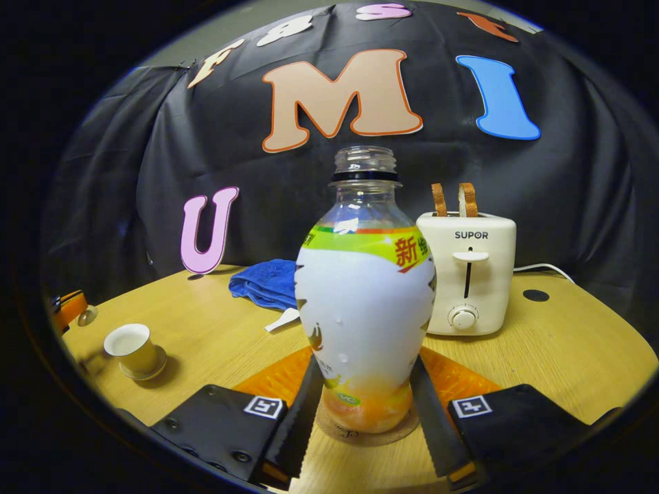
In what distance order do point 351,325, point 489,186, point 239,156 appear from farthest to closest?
1. point 239,156
2. point 489,186
3. point 351,325

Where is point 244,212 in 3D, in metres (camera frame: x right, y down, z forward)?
(-0.234, -0.105, 0.560)

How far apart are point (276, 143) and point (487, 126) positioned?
0.487 m

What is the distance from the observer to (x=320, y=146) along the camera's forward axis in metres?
0.469

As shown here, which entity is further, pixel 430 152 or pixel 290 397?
pixel 430 152

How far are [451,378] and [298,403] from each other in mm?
68

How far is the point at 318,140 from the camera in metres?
0.464

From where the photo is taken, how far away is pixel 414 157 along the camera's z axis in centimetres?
39.6

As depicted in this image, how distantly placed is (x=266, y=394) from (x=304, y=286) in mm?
60

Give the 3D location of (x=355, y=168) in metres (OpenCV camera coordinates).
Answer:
(0.009, -0.032, 0.074)

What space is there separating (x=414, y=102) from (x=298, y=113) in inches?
10.68

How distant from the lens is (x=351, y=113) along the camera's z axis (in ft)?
1.382

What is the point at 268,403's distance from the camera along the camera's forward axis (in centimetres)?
6.2

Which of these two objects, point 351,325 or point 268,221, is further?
point 268,221

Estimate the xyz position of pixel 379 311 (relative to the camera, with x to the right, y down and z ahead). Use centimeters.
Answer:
(1.6, 2.3, 6.7)

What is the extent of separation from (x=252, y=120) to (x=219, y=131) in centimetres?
10.8

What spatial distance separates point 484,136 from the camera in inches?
12.72

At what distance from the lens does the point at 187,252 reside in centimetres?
55.1

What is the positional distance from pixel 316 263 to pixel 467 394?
0.287ft

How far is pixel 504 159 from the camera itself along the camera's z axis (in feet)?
1.033

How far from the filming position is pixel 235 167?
1.668 ft

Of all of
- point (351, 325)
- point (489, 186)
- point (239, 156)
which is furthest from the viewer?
point (239, 156)
